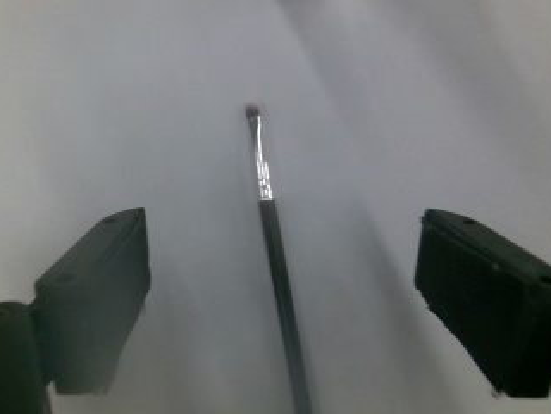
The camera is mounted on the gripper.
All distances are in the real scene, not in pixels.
A straight line from point (193, 356) to point (24, 26) would be 14 cm long.
By my estimate, point (24, 26) is 14 cm from the camera.
Point (193, 356) lies at roughly 13 cm from the camera.
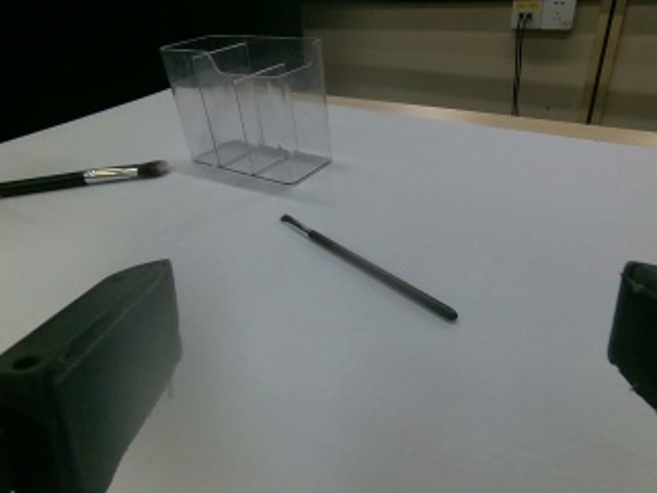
A straight line from point (641, 251) to point (555, 208) would be 6 cm long.
By my estimate, point (538, 171) is 33 cm from the camera.
Point (641, 251) lies at roughly 24 cm from the camera.
